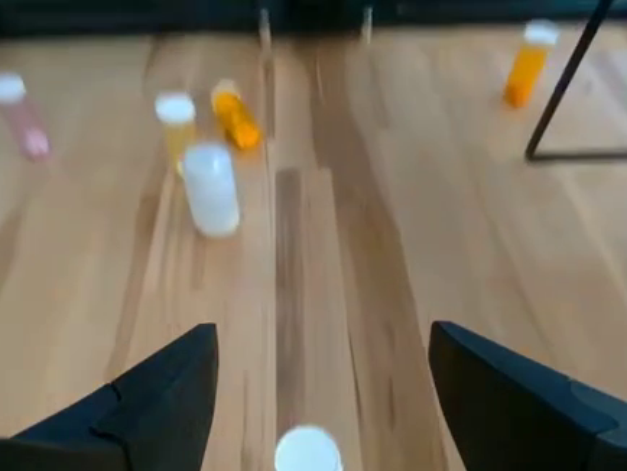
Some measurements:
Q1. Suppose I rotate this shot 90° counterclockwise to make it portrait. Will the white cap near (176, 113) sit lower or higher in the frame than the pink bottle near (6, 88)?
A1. Higher.

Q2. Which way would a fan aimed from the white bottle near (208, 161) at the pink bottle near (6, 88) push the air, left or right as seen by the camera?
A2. Left.

